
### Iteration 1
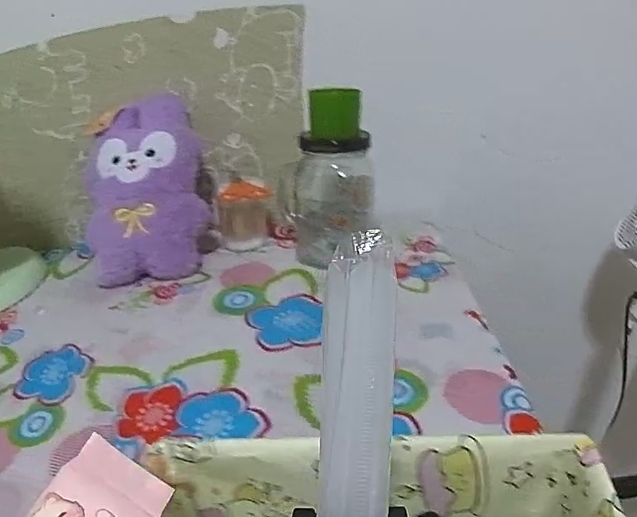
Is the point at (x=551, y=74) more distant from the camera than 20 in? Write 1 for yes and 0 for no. 1
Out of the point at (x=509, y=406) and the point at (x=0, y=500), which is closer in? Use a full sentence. Between the point at (x=0, y=500) and the point at (x=509, y=406), the nearer to the camera turns out to be the point at (x=0, y=500).
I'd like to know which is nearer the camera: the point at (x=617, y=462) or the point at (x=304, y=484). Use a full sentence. Between the point at (x=617, y=462) and the point at (x=304, y=484), the one that comes first in depth is the point at (x=304, y=484).
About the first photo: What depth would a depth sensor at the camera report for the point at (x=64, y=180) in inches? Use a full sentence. The point at (x=64, y=180) sits 25.1 in from the camera.

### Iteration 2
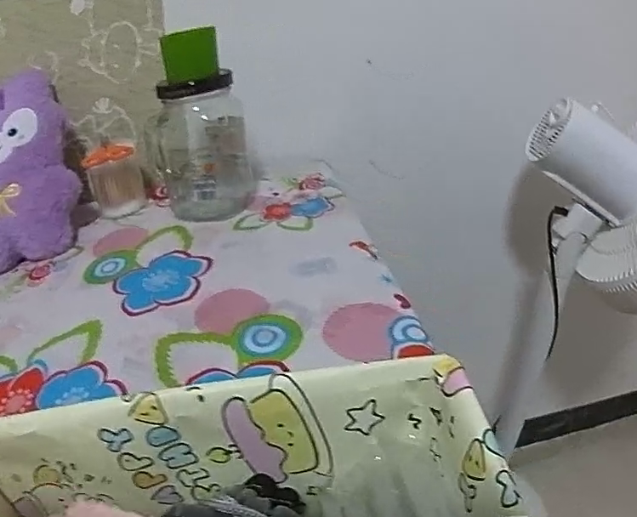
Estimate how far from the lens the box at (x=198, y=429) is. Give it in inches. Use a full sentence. In this image, the depth of the box at (x=198, y=429) is roughly 6.4 in.
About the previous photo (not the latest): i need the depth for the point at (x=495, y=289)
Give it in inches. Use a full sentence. The estimated depth of the point at (x=495, y=289) from the camera is 29.4 in.
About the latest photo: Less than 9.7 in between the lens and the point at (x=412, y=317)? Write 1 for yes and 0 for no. 0
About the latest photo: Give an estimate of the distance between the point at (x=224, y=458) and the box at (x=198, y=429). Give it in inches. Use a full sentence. The vector from the point at (x=224, y=458) to the box at (x=198, y=429) has a length of 0.6 in.
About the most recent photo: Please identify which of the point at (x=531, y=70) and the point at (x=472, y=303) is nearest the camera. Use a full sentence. Checking the point at (x=531, y=70) against the point at (x=472, y=303), the one with less depth is the point at (x=531, y=70).
